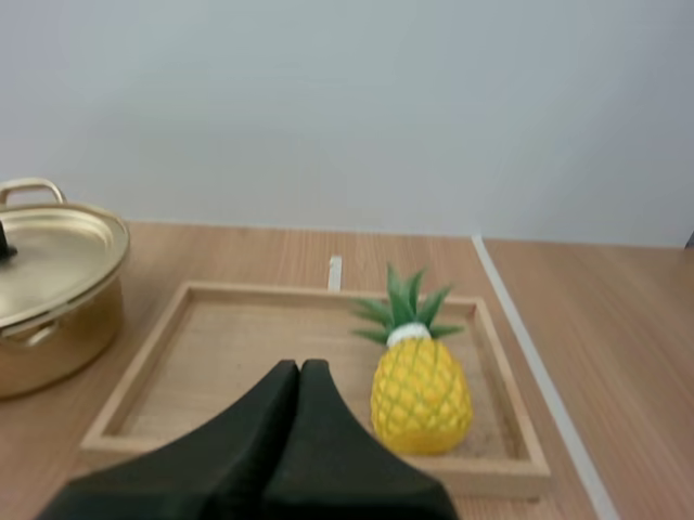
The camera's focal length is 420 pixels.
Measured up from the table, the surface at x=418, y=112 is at 5.5 inches.
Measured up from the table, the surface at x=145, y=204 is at 0.9 inches.
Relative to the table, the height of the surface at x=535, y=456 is 0.9 inches.
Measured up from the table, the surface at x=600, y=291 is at 0.0 inches.
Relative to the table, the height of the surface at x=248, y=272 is 0.0 inches.
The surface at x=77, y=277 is 2.8 inches above the table.
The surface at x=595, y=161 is 3.9 inches above the table.
